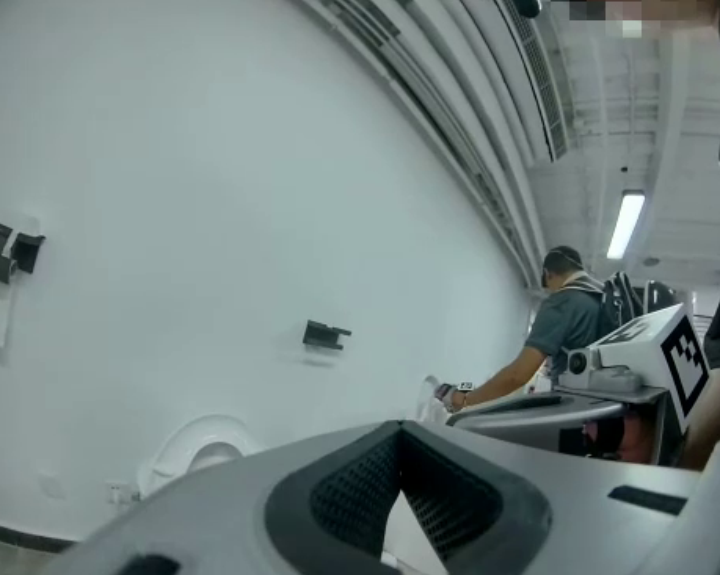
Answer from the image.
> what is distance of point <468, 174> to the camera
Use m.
It's about 1.77 meters away.
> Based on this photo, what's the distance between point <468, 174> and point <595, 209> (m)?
I get 1.57 meters.
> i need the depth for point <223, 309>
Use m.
I'd say 0.78 meters.
